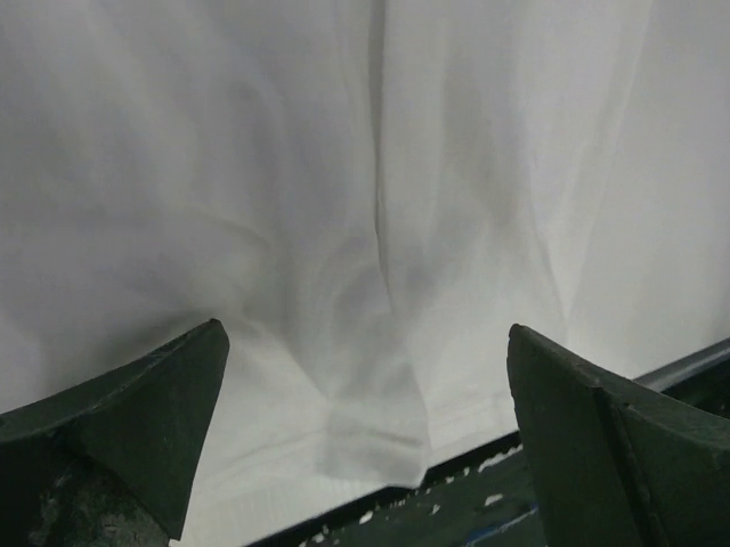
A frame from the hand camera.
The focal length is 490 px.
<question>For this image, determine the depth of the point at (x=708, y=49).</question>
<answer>about 18.9 cm</answer>
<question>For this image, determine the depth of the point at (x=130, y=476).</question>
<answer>about 9.0 cm</answer>
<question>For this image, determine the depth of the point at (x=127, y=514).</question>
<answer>about 8.9 cm</answer>
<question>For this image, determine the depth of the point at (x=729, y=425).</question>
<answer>about 8.0 cm</answer>
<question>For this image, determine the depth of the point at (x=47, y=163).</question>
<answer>about 11.9 cm</answer>
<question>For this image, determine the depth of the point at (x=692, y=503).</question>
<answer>about 6.5 cm</answer>
